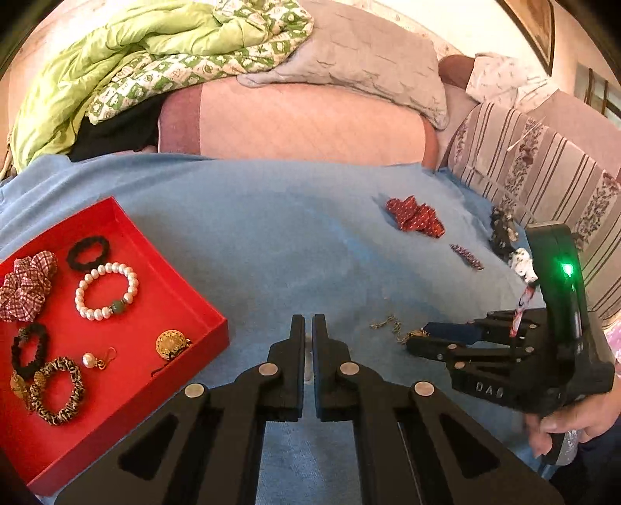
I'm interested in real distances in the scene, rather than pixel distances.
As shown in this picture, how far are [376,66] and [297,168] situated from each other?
388mm

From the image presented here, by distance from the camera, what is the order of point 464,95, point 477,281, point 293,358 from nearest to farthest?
point 293,358 → point 477,281 → point 464,95

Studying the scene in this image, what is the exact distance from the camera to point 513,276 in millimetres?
313

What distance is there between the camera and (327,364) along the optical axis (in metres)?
0.082

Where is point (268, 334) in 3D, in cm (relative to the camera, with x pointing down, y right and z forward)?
(5.9, -3.1, 18.0)

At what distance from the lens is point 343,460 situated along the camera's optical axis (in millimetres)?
112

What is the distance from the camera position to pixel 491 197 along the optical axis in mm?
544

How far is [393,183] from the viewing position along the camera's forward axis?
49.6 cm

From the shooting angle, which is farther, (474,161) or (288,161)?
(474,161)

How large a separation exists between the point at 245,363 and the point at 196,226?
177mm

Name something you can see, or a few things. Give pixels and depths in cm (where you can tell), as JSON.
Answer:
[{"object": "green quilt", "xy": [117, 58]}, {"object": "pearl bracelet", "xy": [107, 291]}, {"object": "red tray", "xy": [186, 288], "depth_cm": 15.8}]

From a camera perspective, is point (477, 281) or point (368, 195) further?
point (368, 195)

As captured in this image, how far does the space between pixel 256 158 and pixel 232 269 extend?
13.87 inches

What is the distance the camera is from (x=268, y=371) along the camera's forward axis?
75mm

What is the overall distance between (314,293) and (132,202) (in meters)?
0.286

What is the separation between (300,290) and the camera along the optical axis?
22.0cm

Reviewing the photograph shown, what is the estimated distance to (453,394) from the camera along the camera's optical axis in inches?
6.11

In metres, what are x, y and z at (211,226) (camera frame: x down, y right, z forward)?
(-0.039, -0.115, 0.263)
